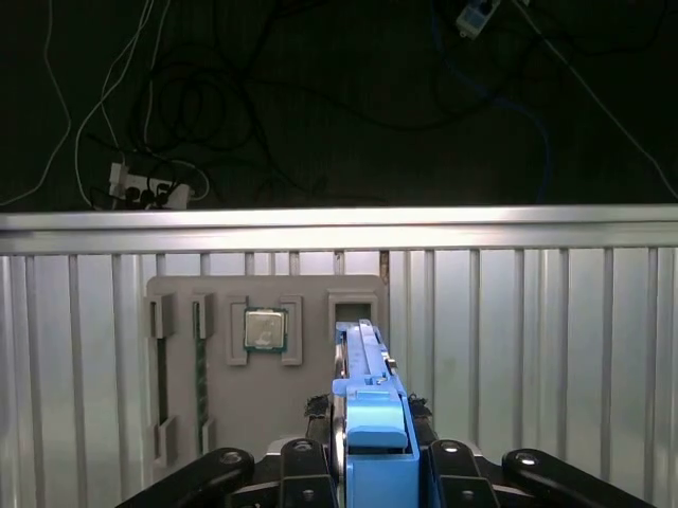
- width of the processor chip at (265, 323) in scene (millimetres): 34
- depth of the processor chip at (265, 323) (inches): 13.8
